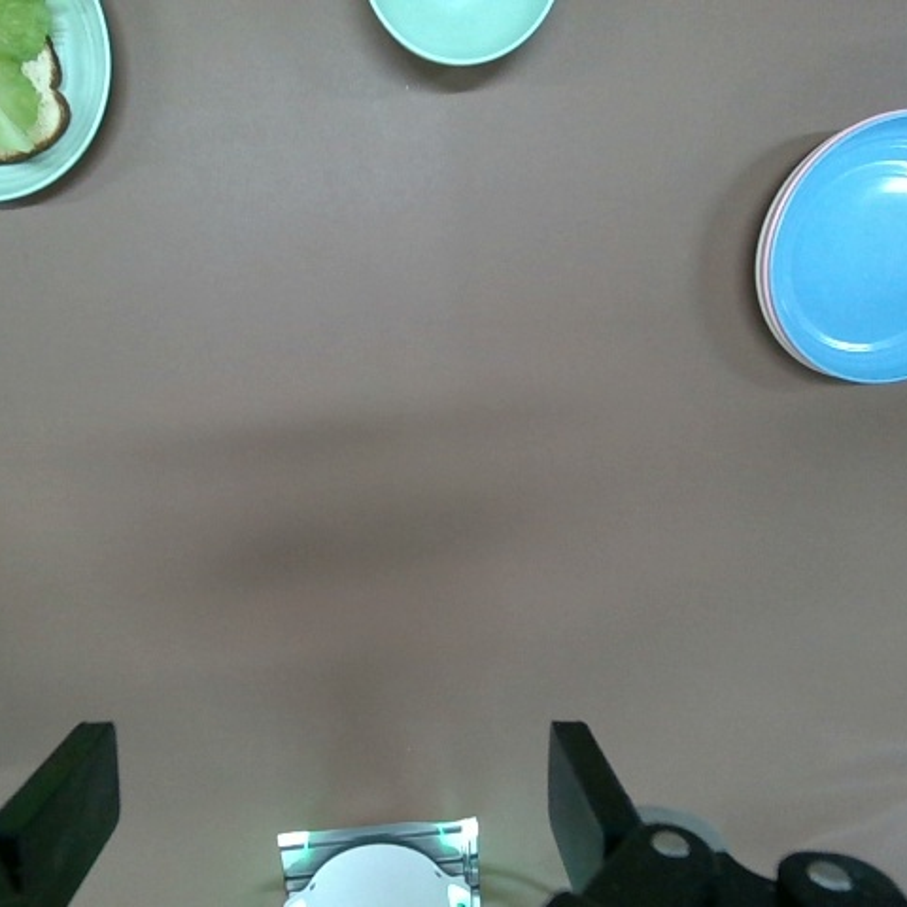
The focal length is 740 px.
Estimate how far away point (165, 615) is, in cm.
63.8
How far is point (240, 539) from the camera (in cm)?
62.2
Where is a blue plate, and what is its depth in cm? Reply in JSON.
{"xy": [873, 256], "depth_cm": 57.3}
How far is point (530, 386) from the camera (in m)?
0.60
